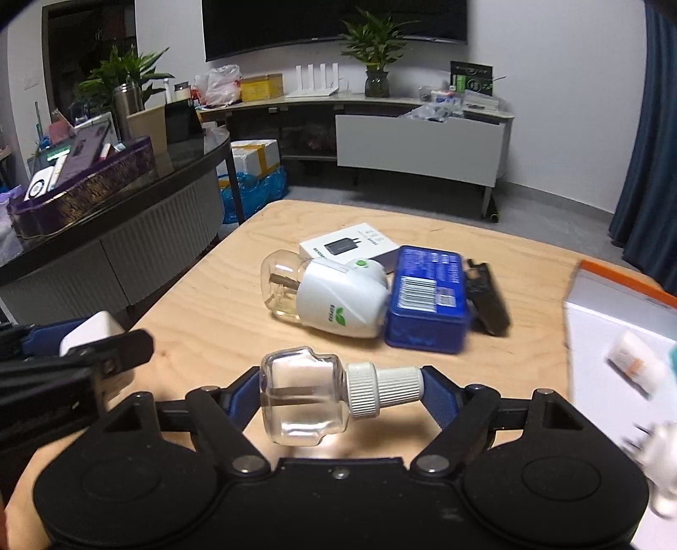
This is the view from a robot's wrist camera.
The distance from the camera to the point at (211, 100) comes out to 113.0 centimeters.
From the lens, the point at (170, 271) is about 50.6 centimeters away.
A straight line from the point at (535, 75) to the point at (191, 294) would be 146.0 centimeters long.
